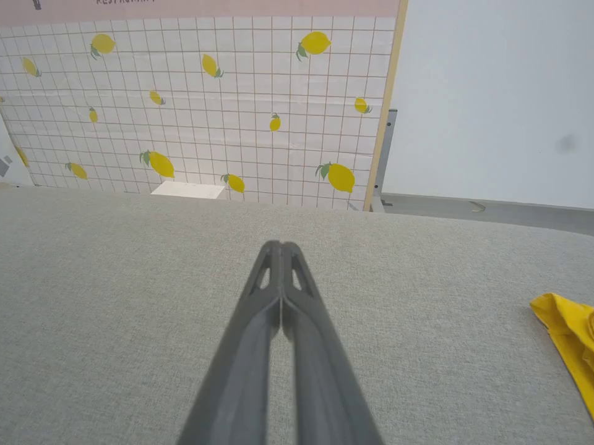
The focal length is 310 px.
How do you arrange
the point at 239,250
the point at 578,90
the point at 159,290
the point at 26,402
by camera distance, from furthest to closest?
the point at 578,90
the point at 239,250
the point at 159,290
the point at 26,402

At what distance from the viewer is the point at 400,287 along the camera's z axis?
1.021 ft

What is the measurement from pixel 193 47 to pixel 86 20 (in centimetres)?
31.7

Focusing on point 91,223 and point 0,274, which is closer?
point 0,274

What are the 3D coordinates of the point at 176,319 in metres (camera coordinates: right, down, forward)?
(-0.105, 0.086, 0.260)

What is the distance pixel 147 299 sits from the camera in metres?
0.28

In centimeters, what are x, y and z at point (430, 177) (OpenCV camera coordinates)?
(46.2, -15.5, 110.5)

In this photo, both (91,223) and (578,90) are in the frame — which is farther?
(578,90)

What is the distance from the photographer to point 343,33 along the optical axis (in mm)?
753

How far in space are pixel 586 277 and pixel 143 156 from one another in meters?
1.08

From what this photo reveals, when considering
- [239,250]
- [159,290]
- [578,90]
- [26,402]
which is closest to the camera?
[26,402]

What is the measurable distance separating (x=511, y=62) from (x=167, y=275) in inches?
42.44

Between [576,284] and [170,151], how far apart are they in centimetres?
98.8

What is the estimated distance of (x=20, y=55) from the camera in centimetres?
83.9

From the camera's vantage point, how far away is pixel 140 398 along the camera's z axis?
0.20m

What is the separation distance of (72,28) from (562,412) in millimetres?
1203

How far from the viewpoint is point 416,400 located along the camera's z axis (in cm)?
21.7

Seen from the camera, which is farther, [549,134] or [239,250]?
[549,134]

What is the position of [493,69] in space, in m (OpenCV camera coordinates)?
(0.565, -0.441, 0.913)

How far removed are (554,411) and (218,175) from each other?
932mm

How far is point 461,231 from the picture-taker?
0.42 meters

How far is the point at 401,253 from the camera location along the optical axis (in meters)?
0.36

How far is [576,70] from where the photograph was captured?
89.2cm
